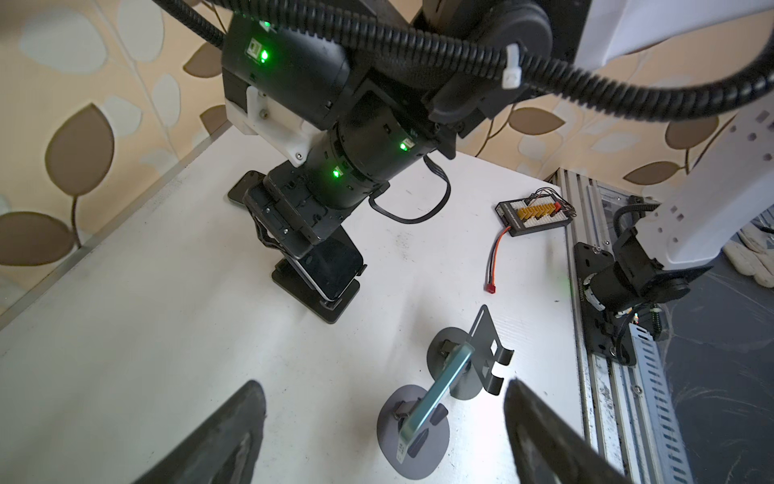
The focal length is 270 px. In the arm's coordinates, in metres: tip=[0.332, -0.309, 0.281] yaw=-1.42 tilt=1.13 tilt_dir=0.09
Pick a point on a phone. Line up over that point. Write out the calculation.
Phone: at (331, 268)
Spot straight below the gripper: (357, 441)
Gap right in the picture ≈ -0.043 m
Gap up in the picture ≈ 0.153 m
Picture right, in the arm's axes = (cos(yaw), sin(yaw)) = (cos(-1.42), sin(-1.42)) = (0.150, -0.989)
Picture up, in the arm's axes = (-sin(yaw), cos(yaw)) = (0.989, 0.150)
Move = gap right × picture right + gap up × picture up = -0.043 × (0.150, -0.989) + 0.153 × (0.989, 0.150) = (0.145, 0.065) m
Goal = tip + move = (0.332, -0.309) + (0.145, 0.065) = (0.477, -0.244) m
Distance to move = √(0.145² + 0.065²) = 0.159 m
Lined up before the move (within 0.02 m)? 0.159 ≥ 0.02, so no
